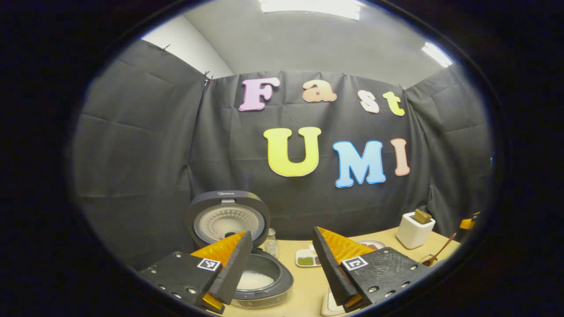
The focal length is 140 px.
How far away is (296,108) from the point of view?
3.012 feet

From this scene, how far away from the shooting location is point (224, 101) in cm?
96.7

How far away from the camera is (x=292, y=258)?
1.691 ft

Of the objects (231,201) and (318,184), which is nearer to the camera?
(231,201)

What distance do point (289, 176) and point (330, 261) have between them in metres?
0.750

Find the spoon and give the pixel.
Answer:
(447,242)

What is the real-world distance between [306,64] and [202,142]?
110.04 inches

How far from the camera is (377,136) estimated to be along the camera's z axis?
0.839 meters

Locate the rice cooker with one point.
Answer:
[262,281]

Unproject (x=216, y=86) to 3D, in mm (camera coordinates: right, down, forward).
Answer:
(-599, -772, 1017)

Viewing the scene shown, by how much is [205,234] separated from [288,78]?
1.264 m

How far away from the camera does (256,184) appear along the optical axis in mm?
828

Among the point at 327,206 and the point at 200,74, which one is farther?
the point at 200,74

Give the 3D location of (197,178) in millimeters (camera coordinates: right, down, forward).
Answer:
(-579, 141, 841)

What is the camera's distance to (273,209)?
0.805 m

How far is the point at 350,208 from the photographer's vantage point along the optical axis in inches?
30.49

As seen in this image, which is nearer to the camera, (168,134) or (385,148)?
(168,134)

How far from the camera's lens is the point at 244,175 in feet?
2.757

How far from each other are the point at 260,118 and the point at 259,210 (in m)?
0.739
